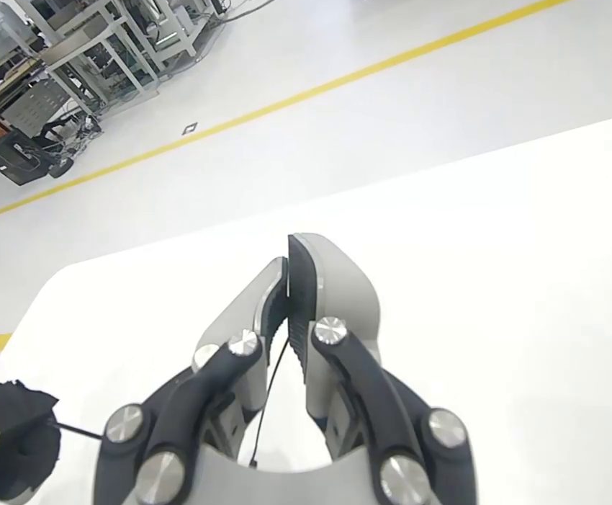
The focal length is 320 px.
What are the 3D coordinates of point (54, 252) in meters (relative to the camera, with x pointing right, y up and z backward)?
(-1.678, -0.001, -2.021)

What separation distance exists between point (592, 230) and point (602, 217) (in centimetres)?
1.5

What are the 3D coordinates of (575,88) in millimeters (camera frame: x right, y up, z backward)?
(958, 587, -1218)

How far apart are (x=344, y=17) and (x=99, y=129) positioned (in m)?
2.56

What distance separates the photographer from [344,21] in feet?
7.87

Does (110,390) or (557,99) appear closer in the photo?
(110,390)

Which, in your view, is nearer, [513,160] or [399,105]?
[513,160]

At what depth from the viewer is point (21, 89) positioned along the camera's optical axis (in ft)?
9.92

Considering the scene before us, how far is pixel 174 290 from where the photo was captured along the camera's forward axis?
1.301ft

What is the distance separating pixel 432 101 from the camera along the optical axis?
4.911 ft

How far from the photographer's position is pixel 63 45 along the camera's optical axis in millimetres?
2942

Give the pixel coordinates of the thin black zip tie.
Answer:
[264,406]

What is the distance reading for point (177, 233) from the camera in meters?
1.63

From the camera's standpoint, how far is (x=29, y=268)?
6.601ft

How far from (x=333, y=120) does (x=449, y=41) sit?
2.351 ft

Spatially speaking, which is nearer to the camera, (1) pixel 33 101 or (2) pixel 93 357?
(2) pixel 93 357

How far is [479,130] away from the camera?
128.5 centimetres

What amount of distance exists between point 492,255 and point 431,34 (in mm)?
2041
